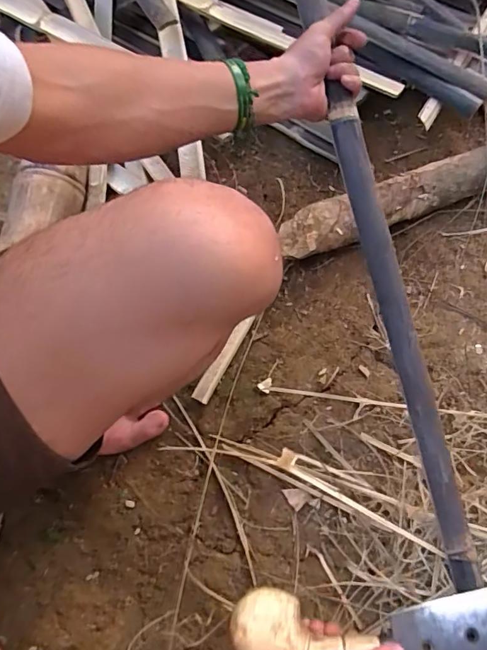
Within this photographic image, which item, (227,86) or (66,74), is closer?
(66,74)

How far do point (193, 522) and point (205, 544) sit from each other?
3.1 centimetres

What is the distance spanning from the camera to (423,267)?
66.4 cm

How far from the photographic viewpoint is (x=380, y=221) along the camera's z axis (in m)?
0.524

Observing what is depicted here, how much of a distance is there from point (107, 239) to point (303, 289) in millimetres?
402

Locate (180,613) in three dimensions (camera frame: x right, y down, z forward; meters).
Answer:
(-0.065, 0.345, 0.593)

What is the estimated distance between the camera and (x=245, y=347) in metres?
0.672

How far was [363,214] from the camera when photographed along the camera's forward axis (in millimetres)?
537

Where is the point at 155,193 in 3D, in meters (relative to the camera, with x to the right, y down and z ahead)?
(-0.049, -0.082, 0.316)

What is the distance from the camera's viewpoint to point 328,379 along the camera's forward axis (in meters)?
0.637

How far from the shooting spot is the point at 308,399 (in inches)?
24.90

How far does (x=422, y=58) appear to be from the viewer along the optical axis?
0.672 m

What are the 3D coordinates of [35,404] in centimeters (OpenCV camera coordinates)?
(-14.0, 5.7, 37.6)

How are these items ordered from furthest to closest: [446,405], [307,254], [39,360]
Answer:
[307,254] > [446,405] > [39,360]

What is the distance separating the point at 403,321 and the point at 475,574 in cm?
30.5

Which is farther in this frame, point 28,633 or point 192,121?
point 28,633

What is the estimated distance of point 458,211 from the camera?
2.174ft

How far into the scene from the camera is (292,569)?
58.0cm

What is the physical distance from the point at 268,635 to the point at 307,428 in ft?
0.767

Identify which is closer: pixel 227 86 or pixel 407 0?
pixel 227 86

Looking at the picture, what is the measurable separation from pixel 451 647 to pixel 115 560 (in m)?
0.413

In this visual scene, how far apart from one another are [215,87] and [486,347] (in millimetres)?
465

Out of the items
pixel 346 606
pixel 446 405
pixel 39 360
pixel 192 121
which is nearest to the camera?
pixel 39 360
